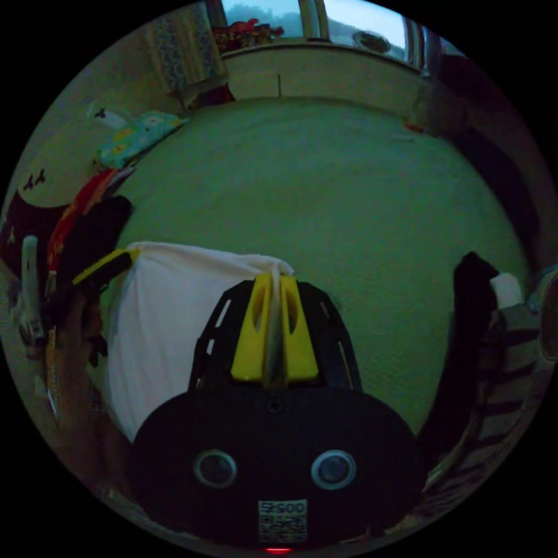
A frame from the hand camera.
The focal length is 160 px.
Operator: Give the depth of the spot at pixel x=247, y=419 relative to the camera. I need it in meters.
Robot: About 0.041 metres
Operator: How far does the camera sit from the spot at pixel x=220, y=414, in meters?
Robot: About 0.041 metres
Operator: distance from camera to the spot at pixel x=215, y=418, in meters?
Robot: About 0.041 metres
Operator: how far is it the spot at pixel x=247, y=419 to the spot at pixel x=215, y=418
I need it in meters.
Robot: About 0.011 metres
